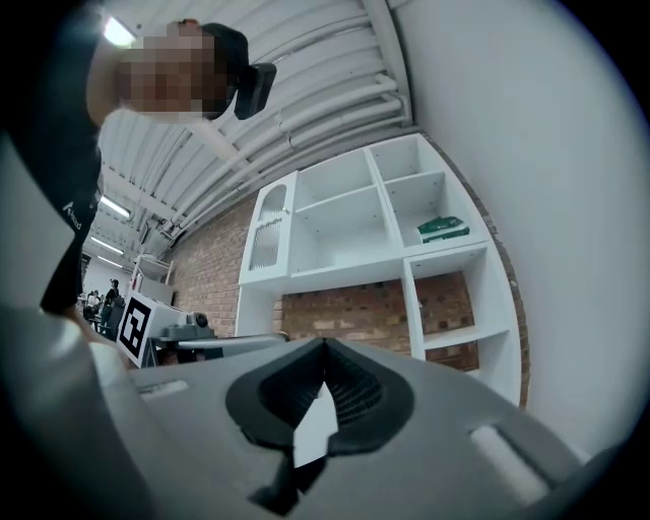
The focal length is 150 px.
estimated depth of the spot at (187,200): 5.6 ft
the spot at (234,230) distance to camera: 5.3 ft
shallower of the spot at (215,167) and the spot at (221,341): The spot at (221,341)
